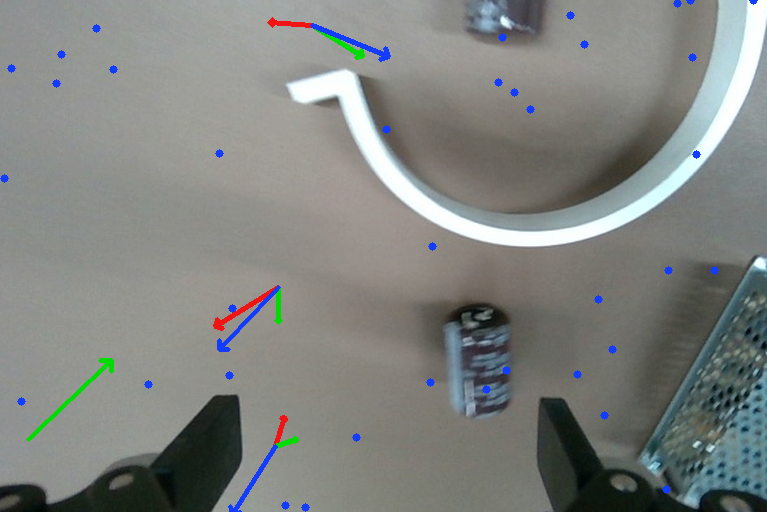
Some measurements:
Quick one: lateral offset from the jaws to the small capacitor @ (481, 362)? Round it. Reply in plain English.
The horizontal offset in the image from the tool tip to the small capacitor @ (481, 362) is 4 cm to the right.
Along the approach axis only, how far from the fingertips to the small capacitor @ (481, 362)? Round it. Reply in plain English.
To be level with the small capacitor @ (481, 362), the gripper must still advance 7 cm.
